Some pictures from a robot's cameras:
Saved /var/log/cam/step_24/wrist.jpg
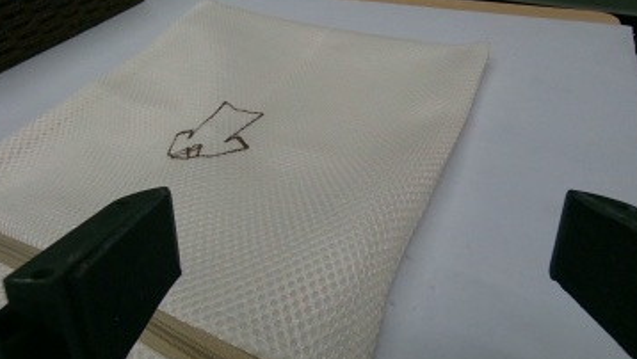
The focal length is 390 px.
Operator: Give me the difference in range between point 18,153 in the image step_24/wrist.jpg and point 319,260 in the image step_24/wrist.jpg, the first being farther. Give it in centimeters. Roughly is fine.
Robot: around 9 centimetres
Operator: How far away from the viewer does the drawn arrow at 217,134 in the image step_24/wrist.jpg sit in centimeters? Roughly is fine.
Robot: around 27 centimetres
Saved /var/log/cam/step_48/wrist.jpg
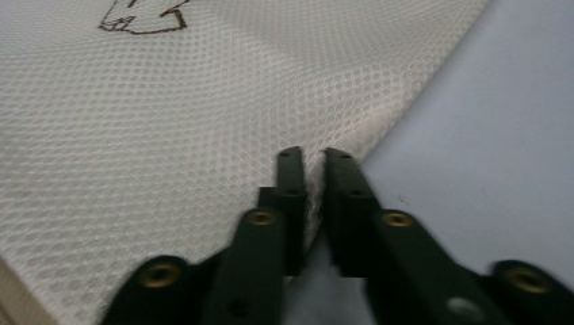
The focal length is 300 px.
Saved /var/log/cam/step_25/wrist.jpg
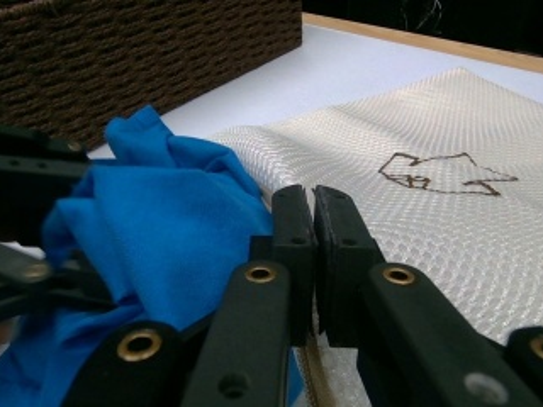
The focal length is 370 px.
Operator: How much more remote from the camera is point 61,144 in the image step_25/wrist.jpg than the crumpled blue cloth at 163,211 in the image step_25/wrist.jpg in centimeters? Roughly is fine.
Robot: around 5 centimetres
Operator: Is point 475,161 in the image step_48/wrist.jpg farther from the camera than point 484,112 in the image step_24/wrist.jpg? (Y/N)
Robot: N
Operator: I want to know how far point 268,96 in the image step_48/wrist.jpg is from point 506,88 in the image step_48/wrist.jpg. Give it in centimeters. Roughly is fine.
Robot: around 11 centimetres
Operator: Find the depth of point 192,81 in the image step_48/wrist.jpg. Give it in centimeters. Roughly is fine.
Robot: around 15 centimetres
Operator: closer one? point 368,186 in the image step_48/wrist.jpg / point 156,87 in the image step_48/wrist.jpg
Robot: point 368,186 in the image step_48/wrist.jpg
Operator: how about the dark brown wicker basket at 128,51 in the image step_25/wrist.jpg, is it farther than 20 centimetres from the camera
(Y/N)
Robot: Y
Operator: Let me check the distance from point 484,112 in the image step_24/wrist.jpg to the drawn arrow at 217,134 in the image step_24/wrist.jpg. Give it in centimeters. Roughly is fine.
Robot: around 19 centimetres
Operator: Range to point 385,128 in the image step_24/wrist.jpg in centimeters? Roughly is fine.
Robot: around 26 centimetres
